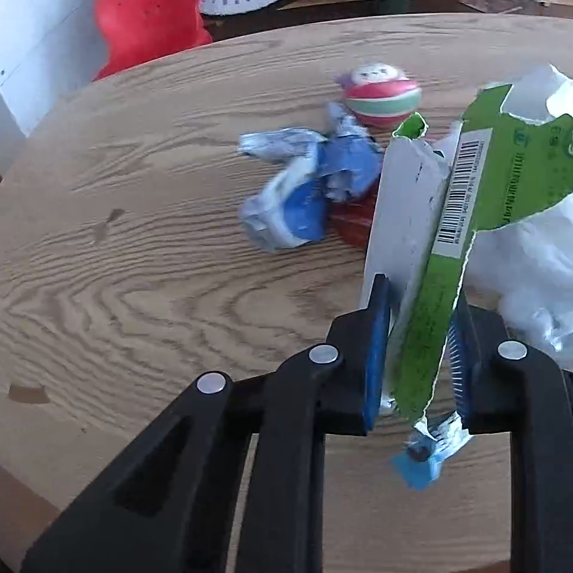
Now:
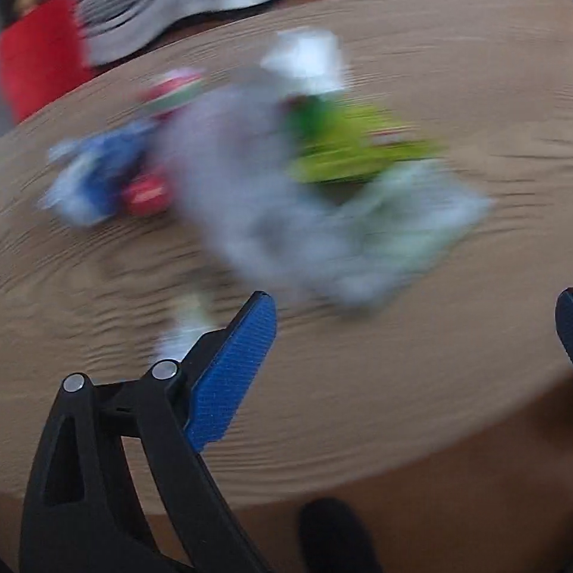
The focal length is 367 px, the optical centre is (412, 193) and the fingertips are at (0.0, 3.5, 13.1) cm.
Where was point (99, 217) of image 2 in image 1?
[304, 239]
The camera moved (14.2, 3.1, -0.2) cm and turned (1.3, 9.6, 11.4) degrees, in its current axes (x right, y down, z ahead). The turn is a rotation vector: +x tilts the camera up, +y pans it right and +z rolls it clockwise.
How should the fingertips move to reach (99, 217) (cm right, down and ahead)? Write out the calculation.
Same point in image 1: (304, 239)
Lens distortion: too large to triangulate
Depth ≈ 20.7 cm
Right of the camera ≈ -24.3 cm
Down from the camera ≈ 1.9 cm
From the fingertips = (right, down, depth) - fingertips = (-24.3, 1.9, 20.7) - (0.0, 3.5, 13.1) = (-24.3, -1.6, 7.6) cm
If I closed now, would that point be between the fingertips? no
